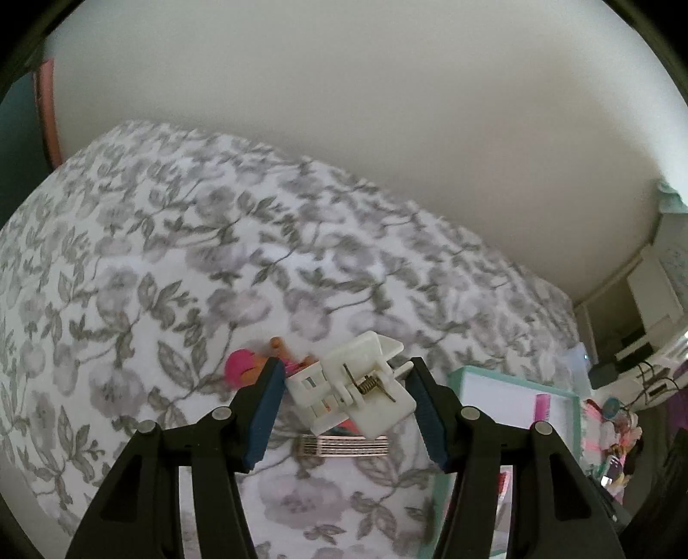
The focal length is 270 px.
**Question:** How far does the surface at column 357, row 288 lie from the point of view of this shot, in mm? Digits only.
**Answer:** 317

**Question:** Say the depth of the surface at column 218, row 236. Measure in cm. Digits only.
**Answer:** 30.2

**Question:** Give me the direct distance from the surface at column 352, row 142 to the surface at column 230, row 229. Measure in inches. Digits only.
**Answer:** 11.0

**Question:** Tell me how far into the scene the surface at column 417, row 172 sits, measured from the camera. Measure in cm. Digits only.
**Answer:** 43.8

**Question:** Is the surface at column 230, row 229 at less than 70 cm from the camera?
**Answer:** Yep.

